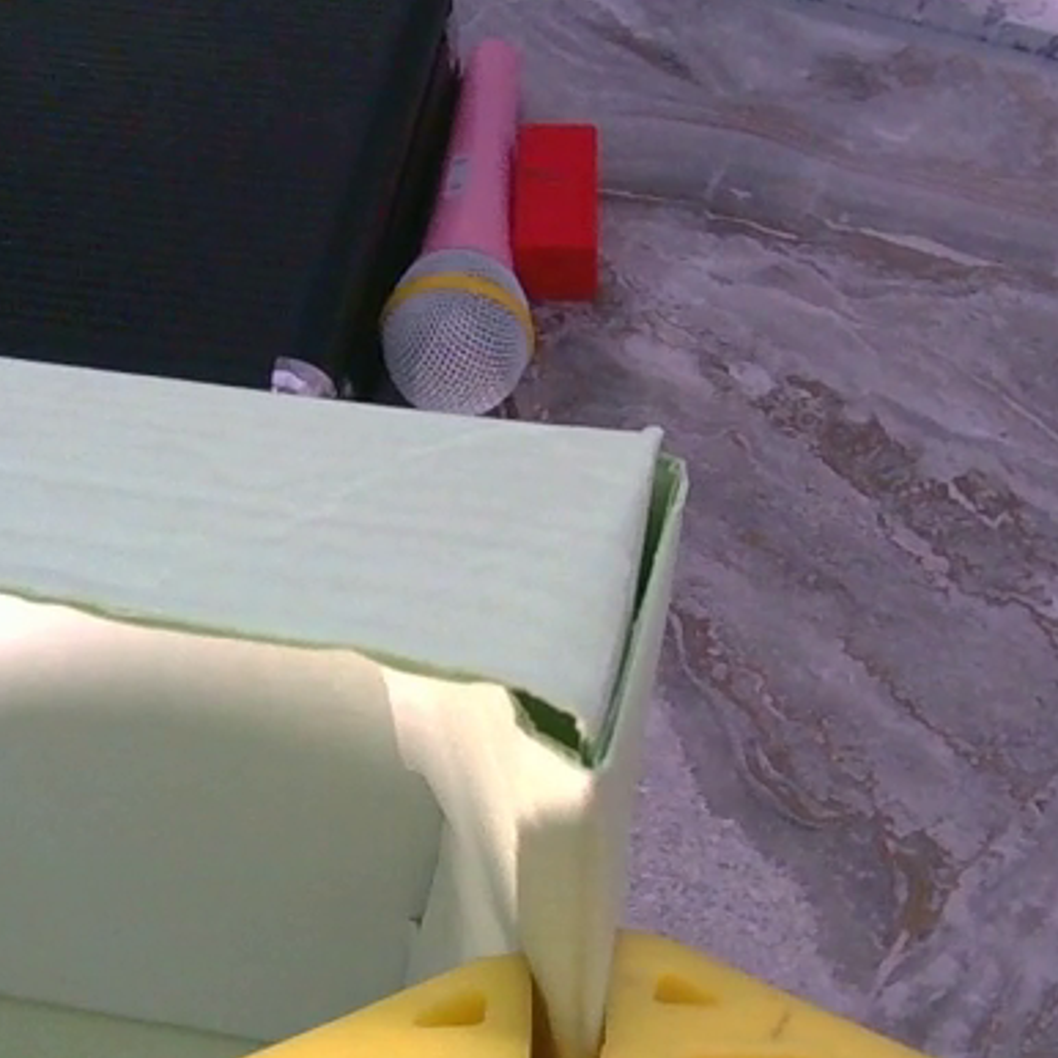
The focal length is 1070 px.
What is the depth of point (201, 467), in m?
0.09
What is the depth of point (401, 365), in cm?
35.4
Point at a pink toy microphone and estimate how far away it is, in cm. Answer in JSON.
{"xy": [459, 335], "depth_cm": 34.4}
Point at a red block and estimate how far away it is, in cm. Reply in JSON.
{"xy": [557, 154], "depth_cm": 39.5}
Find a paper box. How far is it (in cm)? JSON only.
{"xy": [130, 724], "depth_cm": 14.6}
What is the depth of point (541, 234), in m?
0.38
